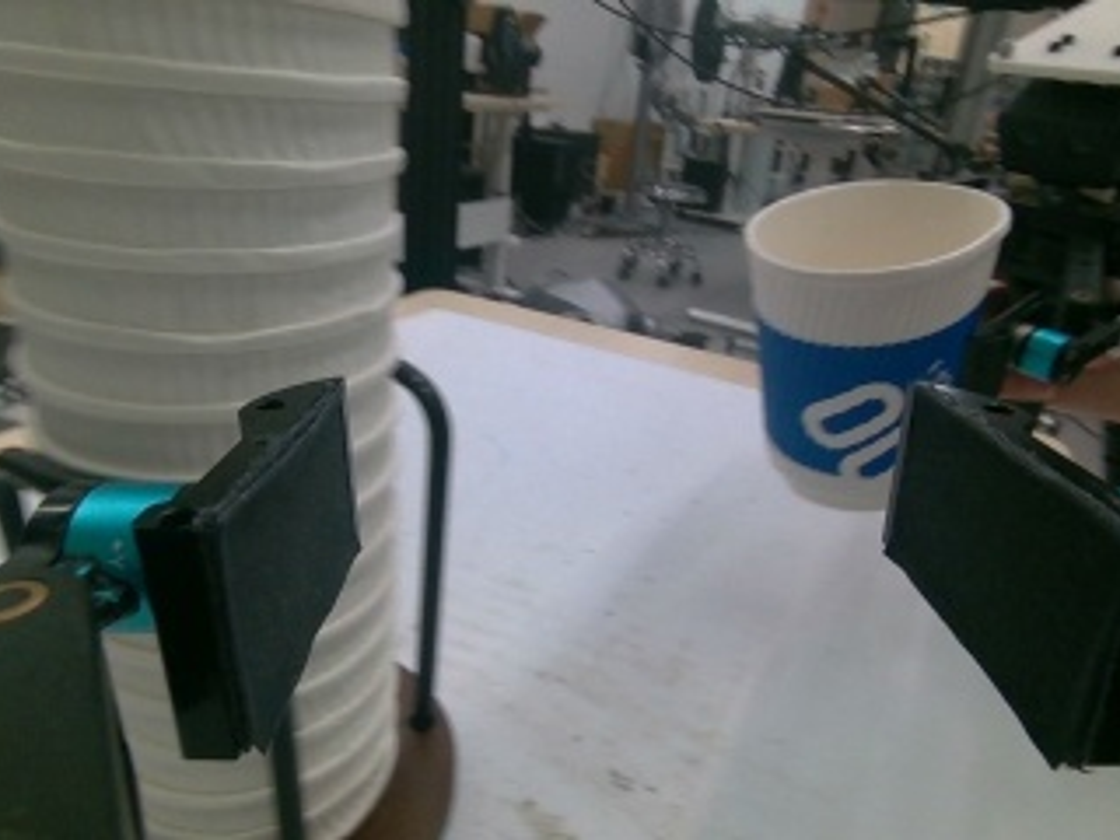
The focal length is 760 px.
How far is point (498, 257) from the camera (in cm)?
296.2
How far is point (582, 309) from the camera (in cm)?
212.7
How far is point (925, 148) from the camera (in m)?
1.535
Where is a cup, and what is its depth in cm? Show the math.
Pixel: (869, 250)
Endpoints: (789, 480), (892, 182)
Apparent size = √((892 − 789)² + (480 − 182)²) = 315 px
Actual size ≈ 10.3 cm
Distance = focal length × actual size / apparent size = 760 × 10.3 / 315 = 24.9 cm
